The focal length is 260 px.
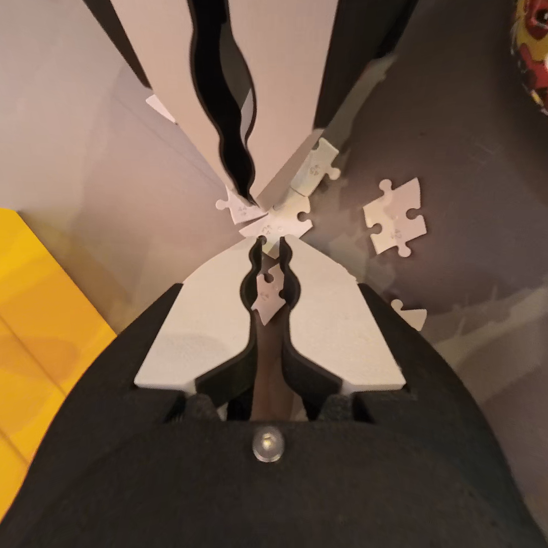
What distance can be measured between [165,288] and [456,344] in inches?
6.60

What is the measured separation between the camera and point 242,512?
1.70 inches

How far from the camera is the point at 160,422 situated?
5.7cm

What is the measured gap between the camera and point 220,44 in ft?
0.270

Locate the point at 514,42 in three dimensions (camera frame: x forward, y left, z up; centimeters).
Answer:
(8.5, -8.1, 7.8)

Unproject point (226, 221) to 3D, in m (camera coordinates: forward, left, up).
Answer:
(0.149, 0.027, 0.030)

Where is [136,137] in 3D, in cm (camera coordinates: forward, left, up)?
(14.6, 7.9, 7.9)

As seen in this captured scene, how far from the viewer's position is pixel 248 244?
0.379 ft

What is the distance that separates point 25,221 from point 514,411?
308mm

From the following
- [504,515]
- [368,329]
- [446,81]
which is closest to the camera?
[504,515]

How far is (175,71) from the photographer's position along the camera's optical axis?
76 millimetres

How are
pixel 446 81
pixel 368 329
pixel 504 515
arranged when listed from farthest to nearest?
1. pixel 446 81
2. pixel 368 329
3. pixel 504 515

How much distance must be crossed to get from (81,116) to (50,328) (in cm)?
12.1

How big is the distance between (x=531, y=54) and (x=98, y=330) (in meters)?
0.228

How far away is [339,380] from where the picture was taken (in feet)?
0.214

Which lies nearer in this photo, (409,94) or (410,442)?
(410,442)

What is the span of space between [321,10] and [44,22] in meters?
0.188

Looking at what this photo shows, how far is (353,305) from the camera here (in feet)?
0.282

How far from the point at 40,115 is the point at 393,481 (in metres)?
0.232

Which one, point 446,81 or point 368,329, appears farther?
point 446,81

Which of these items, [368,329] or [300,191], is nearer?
[368,329]

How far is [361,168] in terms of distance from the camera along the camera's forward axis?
0.133 m

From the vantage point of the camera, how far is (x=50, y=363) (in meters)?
0.127
